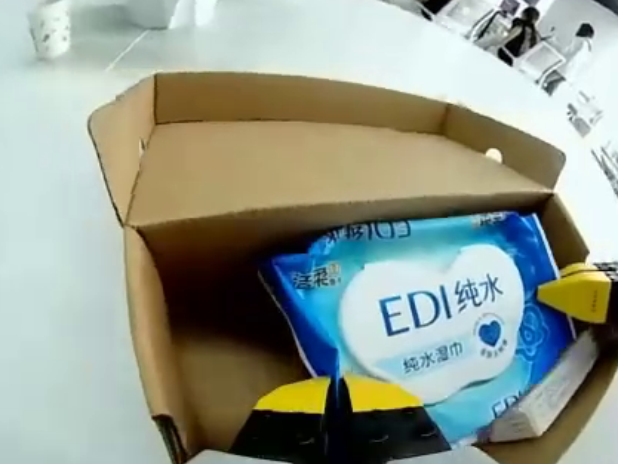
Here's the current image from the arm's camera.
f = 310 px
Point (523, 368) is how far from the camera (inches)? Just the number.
5.2
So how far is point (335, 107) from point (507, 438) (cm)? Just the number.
27.4
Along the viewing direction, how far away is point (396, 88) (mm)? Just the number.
394
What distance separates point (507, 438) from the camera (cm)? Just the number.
11.6
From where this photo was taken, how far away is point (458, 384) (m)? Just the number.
0.124
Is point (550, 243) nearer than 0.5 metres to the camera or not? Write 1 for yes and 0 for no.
1
